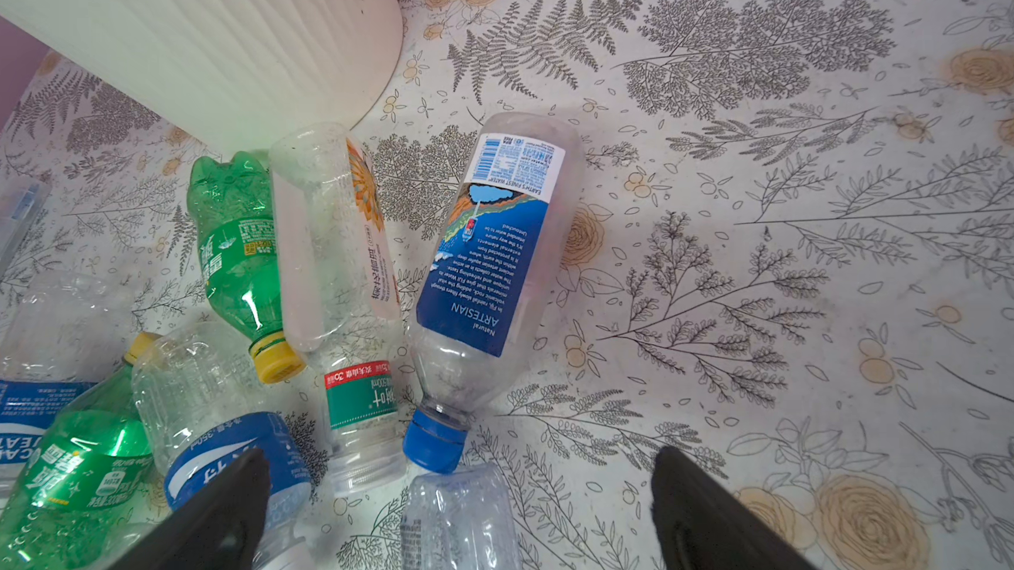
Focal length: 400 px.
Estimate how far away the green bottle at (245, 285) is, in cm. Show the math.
Real size ≈ 15.1 cm
Endpoints: (222, 163), (263, 381)
Size in the image = √((263 − 222)² + (381 − 163)²) = 222 px
Distance from the camera = focal length × real size ÷ size in the image = 400 × 15.1 ÷ 222 = 27.2 cm
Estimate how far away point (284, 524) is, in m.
0.21
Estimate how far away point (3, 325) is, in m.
0.39
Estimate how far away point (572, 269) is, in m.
0.25
